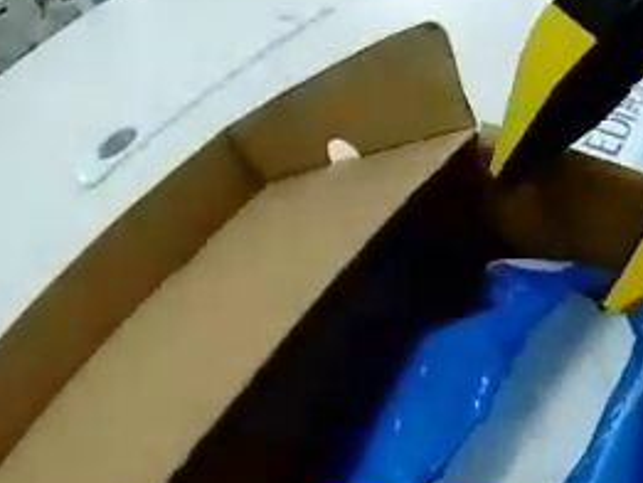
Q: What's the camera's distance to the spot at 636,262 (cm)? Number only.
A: 9.6
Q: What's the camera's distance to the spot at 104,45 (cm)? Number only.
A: 63.4
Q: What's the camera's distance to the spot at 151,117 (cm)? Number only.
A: 42.3
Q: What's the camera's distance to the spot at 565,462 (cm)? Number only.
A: 11.0
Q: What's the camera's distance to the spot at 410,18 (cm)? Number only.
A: 43.0
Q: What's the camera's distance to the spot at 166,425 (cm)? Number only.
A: 12.2
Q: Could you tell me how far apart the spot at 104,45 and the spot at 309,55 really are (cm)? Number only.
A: 37.3
